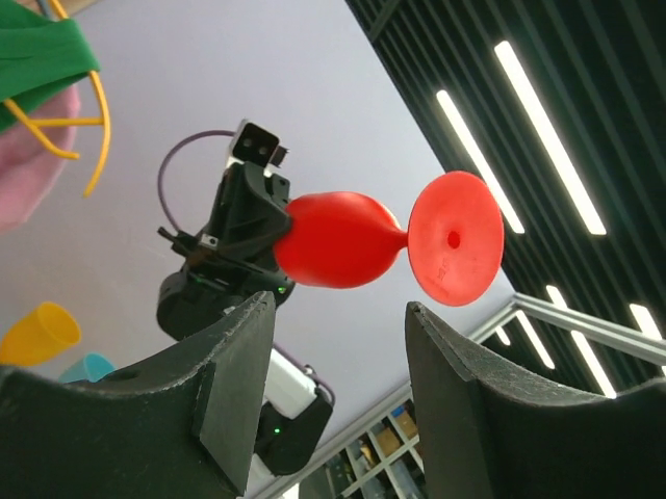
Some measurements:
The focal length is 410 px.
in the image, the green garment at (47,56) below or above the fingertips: above
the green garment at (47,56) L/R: left
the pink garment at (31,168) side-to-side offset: left by 11 inches
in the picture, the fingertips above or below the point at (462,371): above
